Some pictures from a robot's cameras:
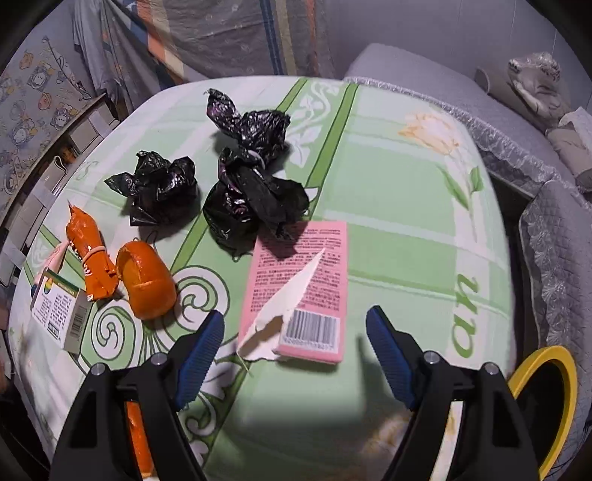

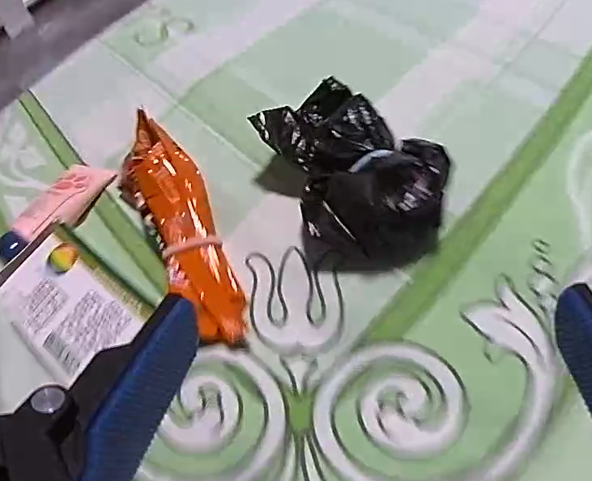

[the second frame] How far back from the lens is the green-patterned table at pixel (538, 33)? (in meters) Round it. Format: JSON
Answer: {"answer_m": 0.33}
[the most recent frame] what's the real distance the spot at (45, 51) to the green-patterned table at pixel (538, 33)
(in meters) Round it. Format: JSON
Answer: {"answer_m": 1.83}
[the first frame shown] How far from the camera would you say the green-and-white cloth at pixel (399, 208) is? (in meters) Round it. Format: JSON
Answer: {"answer_m": 0.18}
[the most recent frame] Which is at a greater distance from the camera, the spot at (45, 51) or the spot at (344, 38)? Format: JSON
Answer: {"answer": "spot at (45, 51)"}
